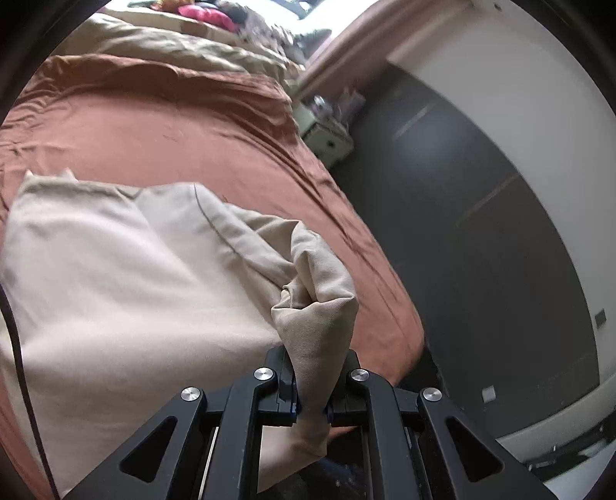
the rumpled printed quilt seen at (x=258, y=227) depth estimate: not in view
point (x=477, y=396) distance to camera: 101.7 cm
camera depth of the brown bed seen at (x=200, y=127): 48.0 cm
